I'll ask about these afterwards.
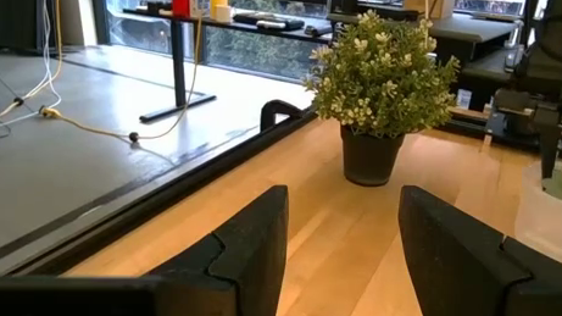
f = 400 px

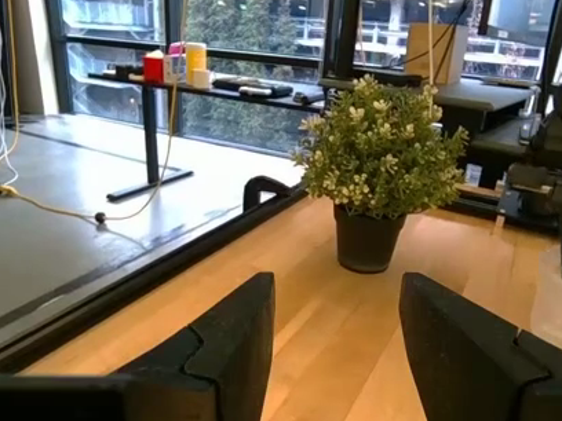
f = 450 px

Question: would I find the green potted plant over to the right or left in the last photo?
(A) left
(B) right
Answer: B

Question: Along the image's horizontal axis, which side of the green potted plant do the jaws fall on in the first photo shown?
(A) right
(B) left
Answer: B

